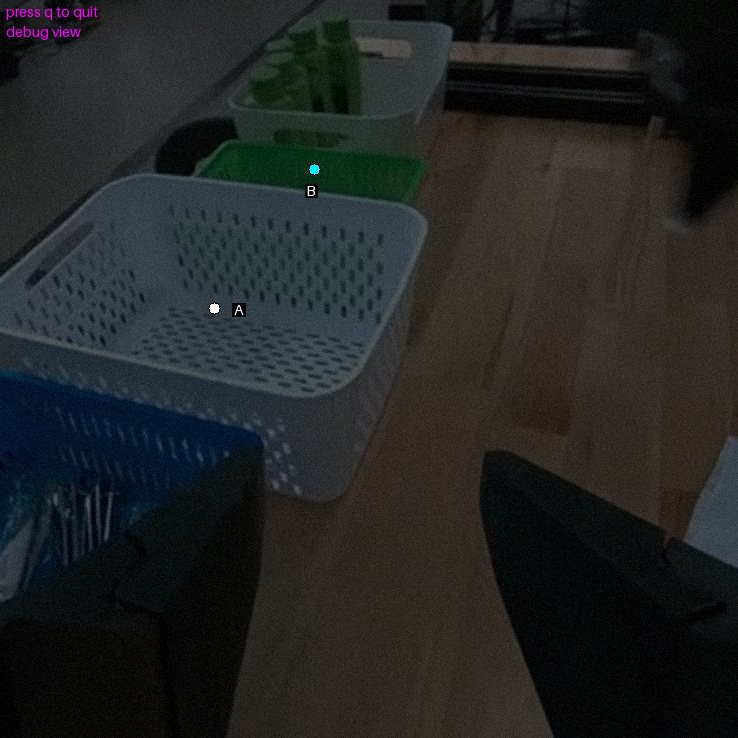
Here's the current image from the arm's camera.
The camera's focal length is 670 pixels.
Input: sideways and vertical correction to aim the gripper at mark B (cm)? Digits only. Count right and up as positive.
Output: (-1.5, 3.1)
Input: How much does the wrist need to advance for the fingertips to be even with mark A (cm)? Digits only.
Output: 32.5
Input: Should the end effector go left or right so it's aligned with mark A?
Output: left
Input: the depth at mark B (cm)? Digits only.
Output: 47.6
